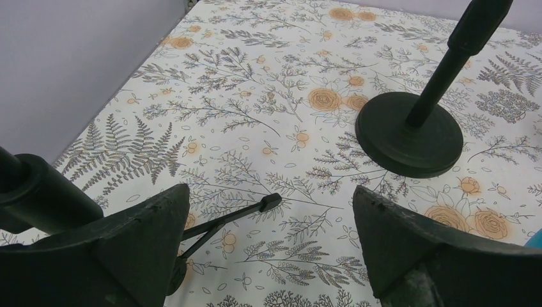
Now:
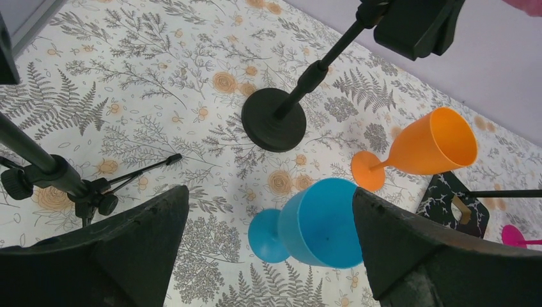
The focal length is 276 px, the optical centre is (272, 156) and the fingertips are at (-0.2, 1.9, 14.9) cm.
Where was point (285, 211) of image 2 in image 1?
out of view
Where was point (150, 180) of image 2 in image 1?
[239, 236]
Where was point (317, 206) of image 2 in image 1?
out of view
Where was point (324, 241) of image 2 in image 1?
out of view
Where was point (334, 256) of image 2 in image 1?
out of view
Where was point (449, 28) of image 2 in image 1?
out of view
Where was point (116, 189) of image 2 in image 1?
[189, 252]
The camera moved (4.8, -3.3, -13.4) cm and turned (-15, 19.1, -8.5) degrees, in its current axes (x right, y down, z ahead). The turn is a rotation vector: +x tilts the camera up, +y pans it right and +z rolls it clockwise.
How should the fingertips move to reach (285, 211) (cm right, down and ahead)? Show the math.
In image 1: out of view, so can't triangulate
Estimated depth ≈ 26.3 cm
Right of the camera = (x - centre x) · depth / focal length = (285 - 272) · 26.3 / 276 = 1.2 cm
Down from the camera = (y - centre y) · depth / focal length = (211 - 156) · 26.3 / 276 = 5.2 cm
From the fingertips = (right, down, depth) - fingertips = (1.2, 5.2, 26.3) - (-0.2, 1.9, 14.9) = (1.4, 3.3, 11.4) cm
Between the fingers? no
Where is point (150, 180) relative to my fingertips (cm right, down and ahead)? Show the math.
In image 1: (239, 236)
Lens distortion: small
With the camera's turn undone = (239, 236) rotated by (15, -19.1, 8.5) degrees = (134, 152)
Shift in y = 152 - 180 = -28 px
Pixels from centre = 152 - 156 = -4 px
Depth = (focal length · move down - pixels from centre · move ahead) / shift = (276 · (-3.3) - (-4) · (-13.4)) / (-28) = (-910.8 - 53.6) / (-28) = -964.4 / (-28) = 34.4 cm
Right of the camera = (x - centre x) · depth / focal length = (150 - 272) · 34.4 / 276 = -15.2 cm
Down from the camera = (y - centre y) · depth / focal length = (180 - 156) · 34.4 / 276 = 3.0 cm
From the fingertips = (right, down, depth) - fingertips = (-15.2, 3.0, 34.4) - (-0.2, 1.9, 14.9) = (-15.0, 1.1, 19.5) cm
Between the fingers? no
